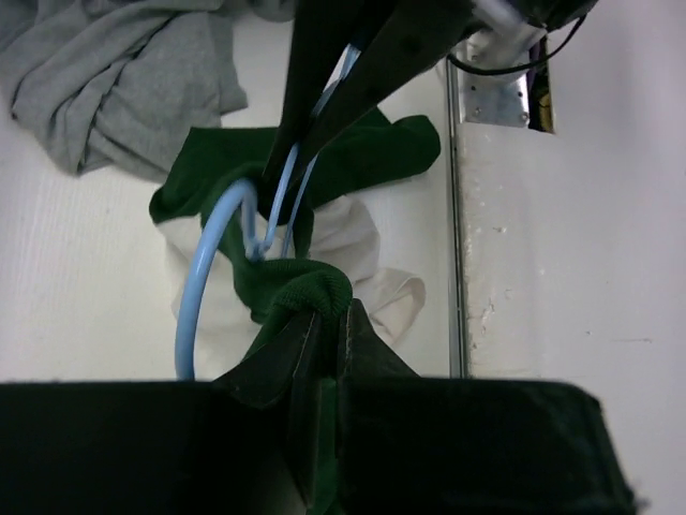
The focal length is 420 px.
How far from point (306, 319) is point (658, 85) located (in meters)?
0.654

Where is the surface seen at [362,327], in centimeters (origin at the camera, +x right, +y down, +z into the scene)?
(0.5, 1.7, 11.3)

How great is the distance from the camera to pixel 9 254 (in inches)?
13.66

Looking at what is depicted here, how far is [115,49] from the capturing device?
0.359m

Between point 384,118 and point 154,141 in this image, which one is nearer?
point 154,141

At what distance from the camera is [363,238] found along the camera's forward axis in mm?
377

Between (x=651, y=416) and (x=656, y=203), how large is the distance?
0.846 ft

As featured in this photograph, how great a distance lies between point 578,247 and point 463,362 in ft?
0.649

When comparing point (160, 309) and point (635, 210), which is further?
point (635, 210)

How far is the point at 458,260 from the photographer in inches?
17.48

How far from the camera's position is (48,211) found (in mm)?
359

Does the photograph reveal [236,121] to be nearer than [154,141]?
No

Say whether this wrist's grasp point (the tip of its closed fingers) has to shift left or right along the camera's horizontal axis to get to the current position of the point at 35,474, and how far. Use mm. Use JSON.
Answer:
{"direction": "left", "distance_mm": 17}

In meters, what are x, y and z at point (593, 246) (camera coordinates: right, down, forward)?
(0.290, -0.020, 0.486)

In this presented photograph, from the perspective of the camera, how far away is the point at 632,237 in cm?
50.3

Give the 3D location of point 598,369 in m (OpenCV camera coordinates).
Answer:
(0.283, 0.119, 0.464)

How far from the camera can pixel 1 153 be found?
0.356 m

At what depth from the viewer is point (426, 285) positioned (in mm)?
431

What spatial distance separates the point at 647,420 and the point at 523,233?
0.257 meters

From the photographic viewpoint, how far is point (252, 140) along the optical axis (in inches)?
14.31

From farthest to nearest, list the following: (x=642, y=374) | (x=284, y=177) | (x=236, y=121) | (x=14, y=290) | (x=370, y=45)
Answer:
(x=642, y=374) → (x=236, y=121) → (x=14, y=290) → (x=284, y=177) → (x=370, y=45)

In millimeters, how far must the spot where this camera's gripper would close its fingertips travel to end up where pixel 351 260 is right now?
223

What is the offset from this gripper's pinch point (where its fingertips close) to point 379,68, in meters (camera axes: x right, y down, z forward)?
(0.018, -0.087, 0.002)

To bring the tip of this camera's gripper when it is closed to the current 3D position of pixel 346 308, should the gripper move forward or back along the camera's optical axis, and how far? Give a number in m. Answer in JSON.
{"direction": "back", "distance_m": 0.019}

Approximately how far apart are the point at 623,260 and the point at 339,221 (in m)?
0.357

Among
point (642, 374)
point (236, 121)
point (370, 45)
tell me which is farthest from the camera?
point (642, 374)

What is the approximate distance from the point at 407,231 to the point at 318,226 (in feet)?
0.348
